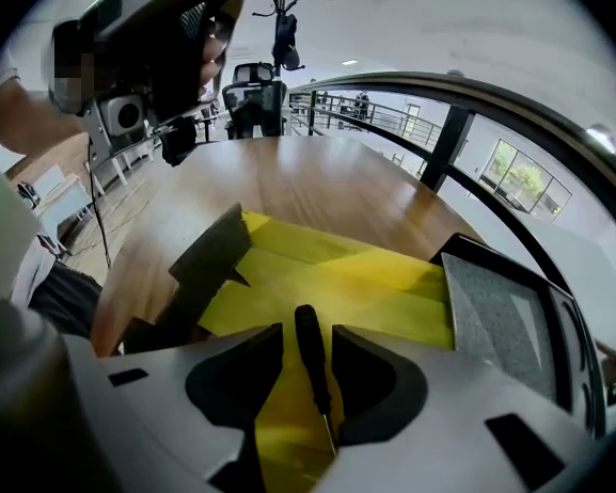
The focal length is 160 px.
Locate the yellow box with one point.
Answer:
(282, 291)

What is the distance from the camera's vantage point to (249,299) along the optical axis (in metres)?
0.132

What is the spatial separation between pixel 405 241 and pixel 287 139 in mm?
506

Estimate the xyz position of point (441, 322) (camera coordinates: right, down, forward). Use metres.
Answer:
(0.126, 0.072, 0.119)

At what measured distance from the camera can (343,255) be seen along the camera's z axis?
136 mm

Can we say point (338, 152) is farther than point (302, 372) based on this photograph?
Yes

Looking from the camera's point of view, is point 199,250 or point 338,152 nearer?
point 199,250

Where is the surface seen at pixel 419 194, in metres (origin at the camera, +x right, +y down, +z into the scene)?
(0.230, -0.107, 0.291)

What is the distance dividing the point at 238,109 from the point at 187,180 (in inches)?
48.00

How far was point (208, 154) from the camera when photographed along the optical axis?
1.270 feet

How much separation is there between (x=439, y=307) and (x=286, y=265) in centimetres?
15.8

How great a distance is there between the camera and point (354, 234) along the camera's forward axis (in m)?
0.195

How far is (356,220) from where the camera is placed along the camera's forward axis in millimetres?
214

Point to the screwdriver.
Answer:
[310, 370]

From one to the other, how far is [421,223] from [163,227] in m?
0.386

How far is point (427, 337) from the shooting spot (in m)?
0.111

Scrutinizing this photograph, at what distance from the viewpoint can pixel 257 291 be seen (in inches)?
5.37

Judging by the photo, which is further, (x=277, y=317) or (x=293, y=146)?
(x=293, y=146)

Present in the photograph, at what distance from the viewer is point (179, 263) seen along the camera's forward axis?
0.091 metres
